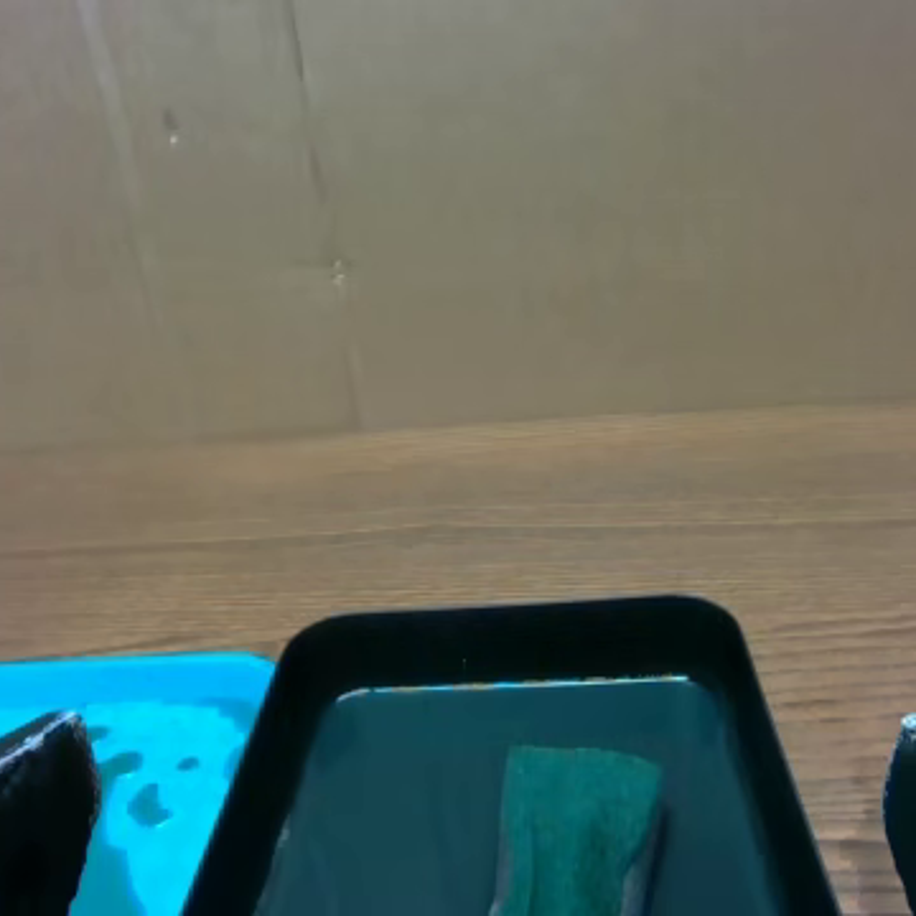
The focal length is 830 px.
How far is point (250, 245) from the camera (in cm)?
60.3
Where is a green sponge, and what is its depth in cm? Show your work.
Position in the image: (581, 810)
Edges: (502, 828), (656, 842)
Apparent size = √((656 - 502)² + (842 - 828)²) = 155 px
Real size ≈ 5.3 cm
Depth = focal length · real size / apparent size = 830 · 5.3 / 155 = 28.4 cm
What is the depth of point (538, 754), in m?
0.310
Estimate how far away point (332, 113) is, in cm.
56.1
